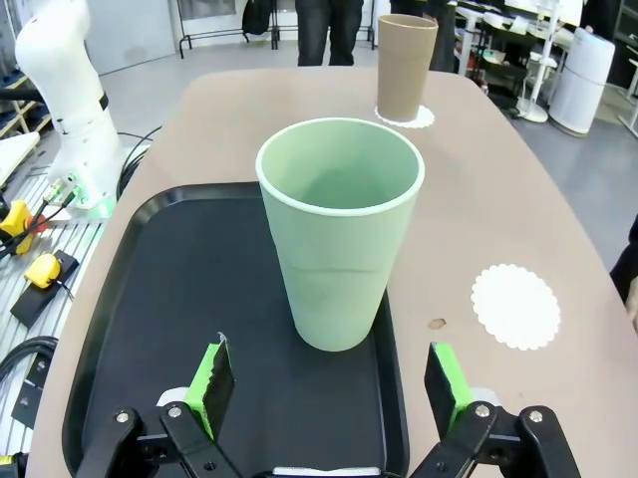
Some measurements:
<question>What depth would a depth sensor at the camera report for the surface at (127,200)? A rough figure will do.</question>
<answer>410 millimeters.</answer>
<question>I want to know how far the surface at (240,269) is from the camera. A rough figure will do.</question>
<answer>336 millimeters.</answer>
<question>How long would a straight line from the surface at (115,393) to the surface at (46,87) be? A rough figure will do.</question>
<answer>501 millimeters.</answer>
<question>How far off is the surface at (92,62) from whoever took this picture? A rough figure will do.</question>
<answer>3155 millimeters.</answer>
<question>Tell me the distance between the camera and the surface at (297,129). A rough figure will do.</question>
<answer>202 millimeters.</answer>
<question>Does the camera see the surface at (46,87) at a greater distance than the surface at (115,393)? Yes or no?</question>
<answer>Yes.</answer>
